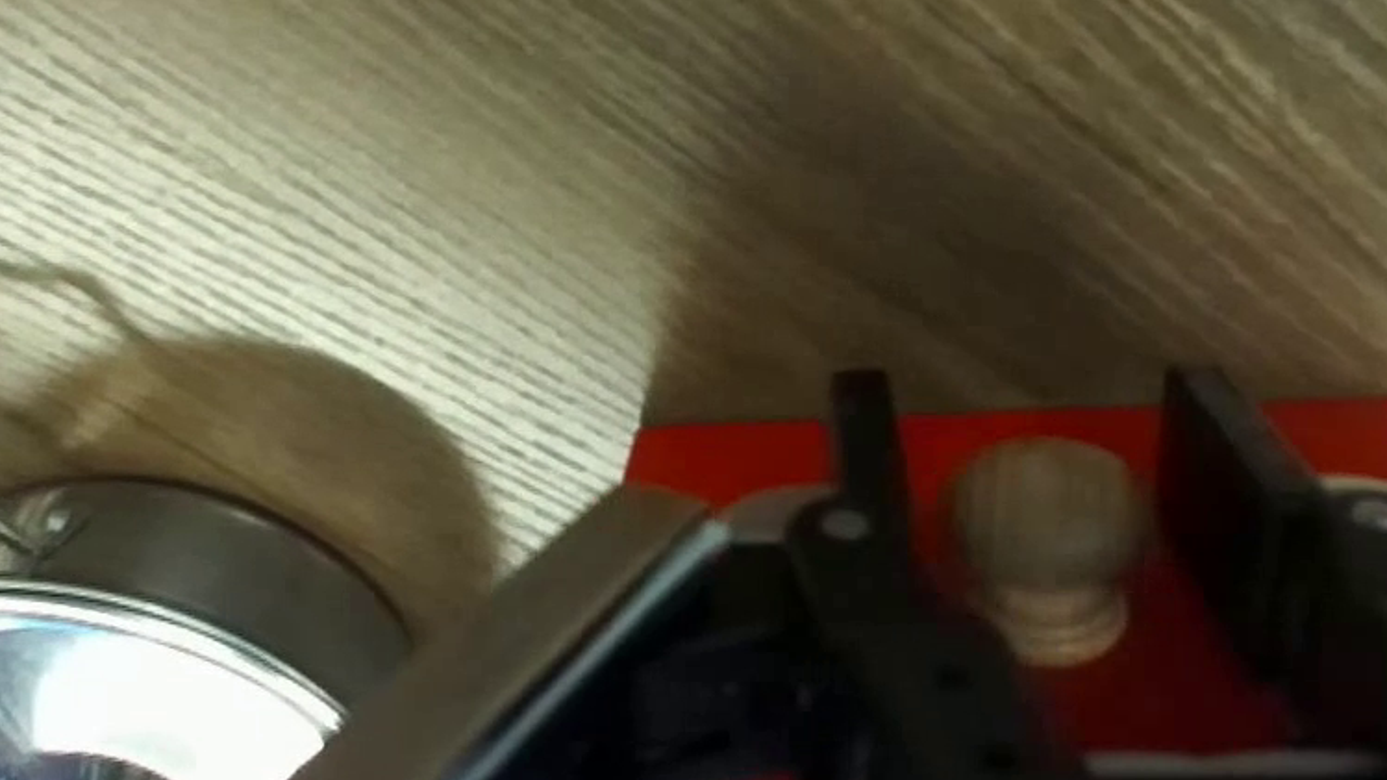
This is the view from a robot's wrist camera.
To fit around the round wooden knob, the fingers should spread 2 cm.
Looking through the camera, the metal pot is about 20 cm away.
